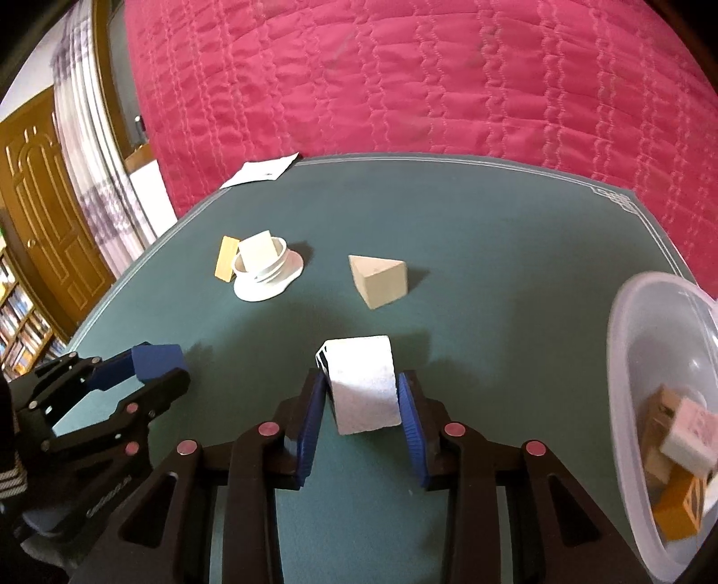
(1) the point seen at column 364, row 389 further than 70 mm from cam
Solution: yes
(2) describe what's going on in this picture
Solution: a black gripper with blue pads is holding a pale block over a dark green table. a small white cup on a saucer and a few wooden blocks sit further back, and a clear tub of blocks is on the right. behind the table there's bright pink quilted fabric, with a wooden door, a curtain and a bookshelf off to the left.
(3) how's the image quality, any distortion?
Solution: fairly clear, with wide-angle curving and dark corners
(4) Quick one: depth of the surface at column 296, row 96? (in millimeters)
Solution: It's about 403 mm away.
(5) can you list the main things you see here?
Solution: gripper arms, blocks, cup and saucer, plastic tub, table, pink quilted fabric, door, curtain, bookshelf
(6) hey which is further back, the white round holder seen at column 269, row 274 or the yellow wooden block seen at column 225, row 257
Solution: the yellow wooden block
